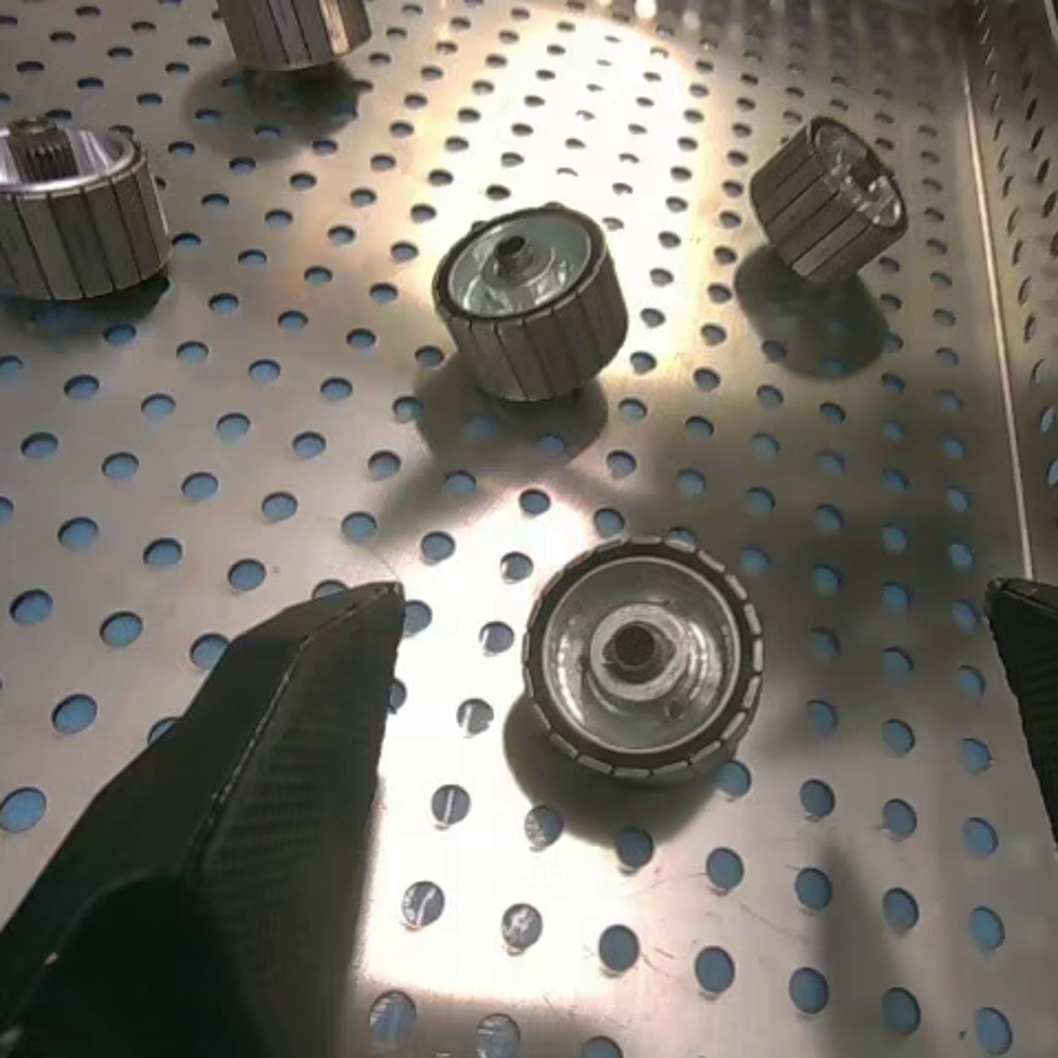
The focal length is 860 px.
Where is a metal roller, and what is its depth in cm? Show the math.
Position in the image: (54, 203)
Opposite edges: (28, 120), (79, 298)
Span in pixels = √((79 - 28)² + (298 - 120)²) = 185 px
True span ≈ 3.4 cm
Distance = focal length · true span / span in pixels = 860 · 3.4 / 185 = 15.8 cm
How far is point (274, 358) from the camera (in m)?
0.175
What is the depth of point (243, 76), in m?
0.224
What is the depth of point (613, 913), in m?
0.128
